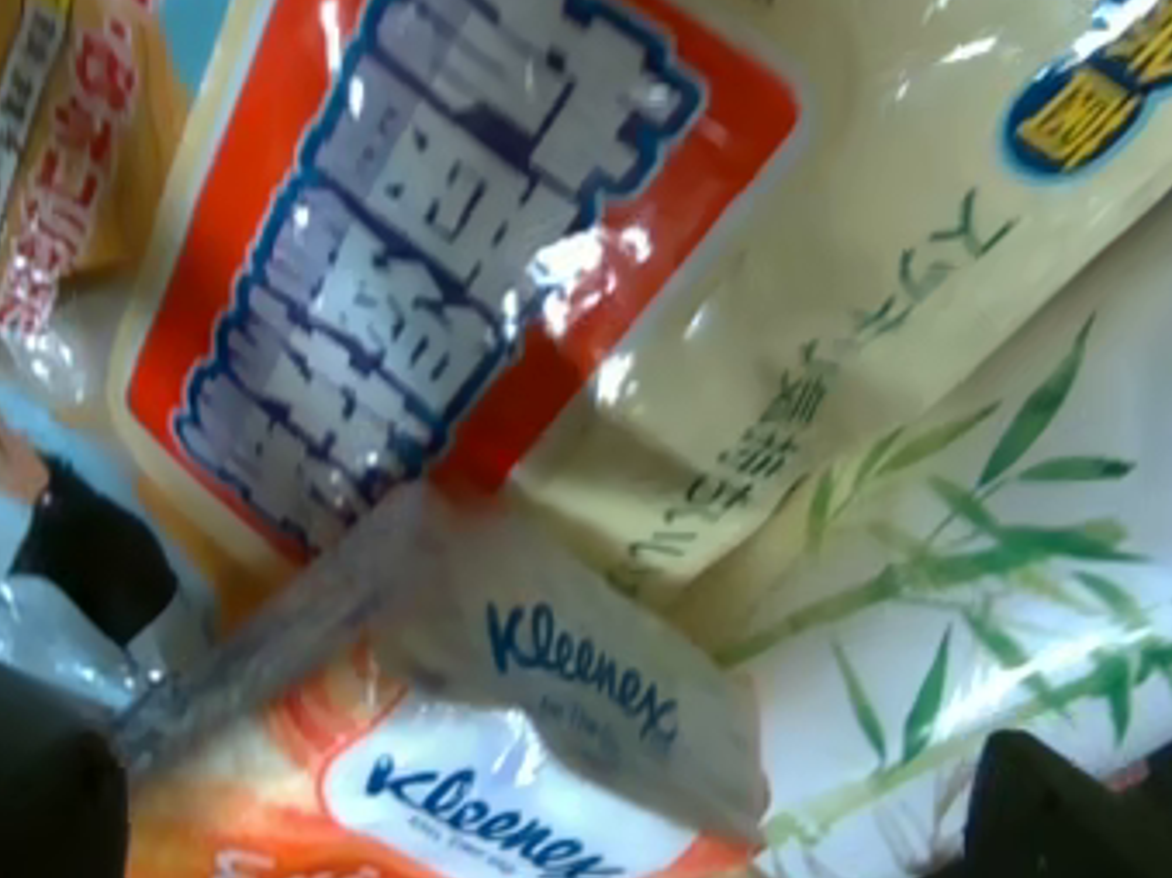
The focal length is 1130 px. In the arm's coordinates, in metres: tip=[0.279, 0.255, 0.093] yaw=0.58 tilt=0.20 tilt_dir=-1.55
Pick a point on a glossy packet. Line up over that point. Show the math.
Glossy packet: pixel (444, 769)
Where the gripper would land: (523, 700)
Gap right in the image ≈ -0.007 m
Gap up in the image ≈ -0.006 m
Image right, in the arm's axes = (cos(yaw), sin(yaw)) = (cos(0.58), sin(0.58)) = (0.836, 0.548)
Image up, in the arm's axes = (-sin(yaw), cos(yaw)) = (-0.548, 0.836)
Move = gap right * image right + gap up * image up = -0.007 * (0.836, 0.548) + (-0.006) * (-0.548, 0.836) = (-0.003, -0.009) m
New position = tip + move = (0.279, 0.255) + (-0.003, -0.009) = (0.276, 0.246) m
Distance to move = sqrt((-0.003)^2 + (-0.009)^2) = 0.009 m
Lined up before moving (within 0.02 m)? 0.009 < 0.02, so yes
